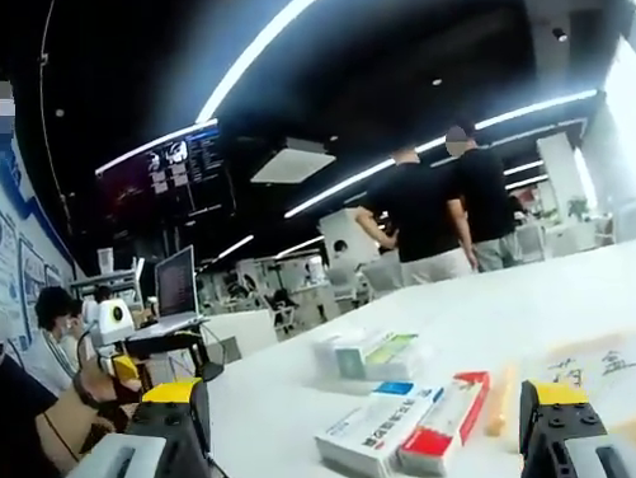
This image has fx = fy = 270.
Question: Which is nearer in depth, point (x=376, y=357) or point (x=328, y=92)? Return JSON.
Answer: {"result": "point (x=376, y=357)"}

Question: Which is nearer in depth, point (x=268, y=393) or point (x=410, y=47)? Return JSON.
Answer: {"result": "point (x=268, y=393)"}

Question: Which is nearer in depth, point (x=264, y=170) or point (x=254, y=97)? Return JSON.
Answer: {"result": "point (x=254, y=97)"}

